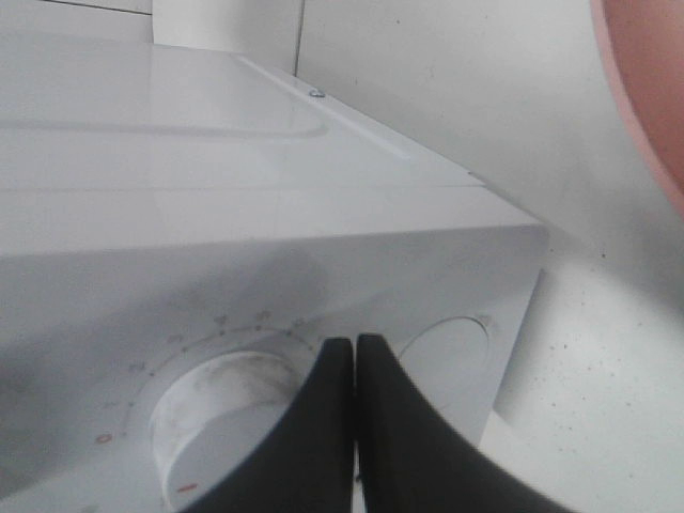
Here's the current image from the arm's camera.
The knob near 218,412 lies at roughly 4.1 in from the camera.
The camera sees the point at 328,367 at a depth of 4.0 in.
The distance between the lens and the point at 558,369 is 6.7 in.
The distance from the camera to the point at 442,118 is 8.7 in.
